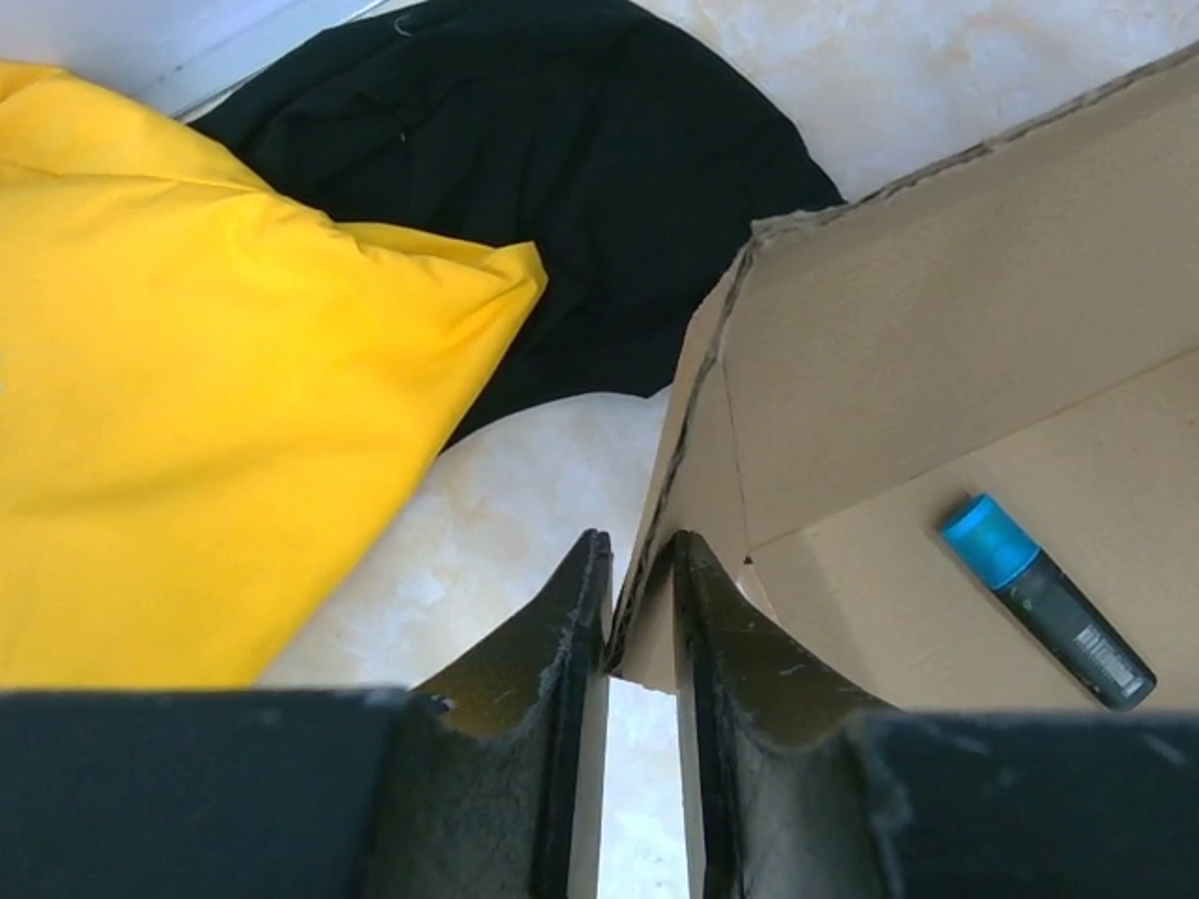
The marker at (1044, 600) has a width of 2.5 centimetres.
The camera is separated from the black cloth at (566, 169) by 35.8 centimetres.
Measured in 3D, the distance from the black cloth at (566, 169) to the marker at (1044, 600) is 27.3 centimetres.
